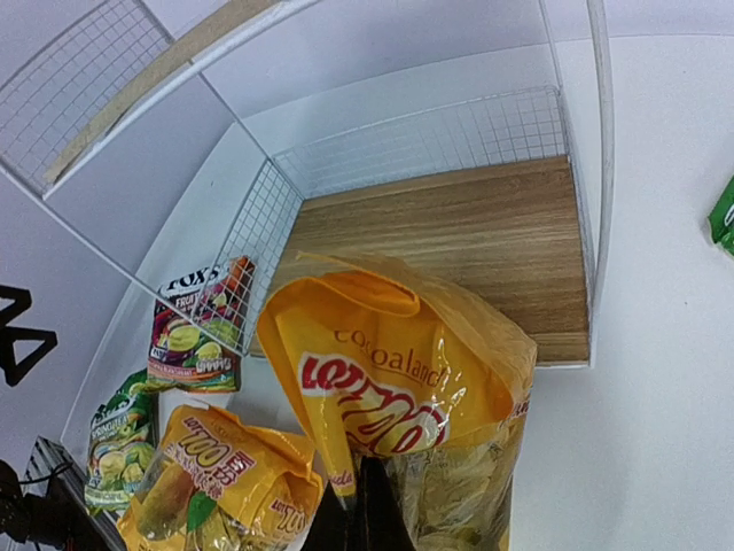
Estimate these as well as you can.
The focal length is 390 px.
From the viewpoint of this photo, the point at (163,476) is 24.7 cm away.
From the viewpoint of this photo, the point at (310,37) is 58.1 cm away.
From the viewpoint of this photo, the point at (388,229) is 35.9 cm away.
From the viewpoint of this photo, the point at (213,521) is 21.7 cm away.
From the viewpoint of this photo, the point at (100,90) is 55.2 cm away.
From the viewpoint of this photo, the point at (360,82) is 60.3 cm away.
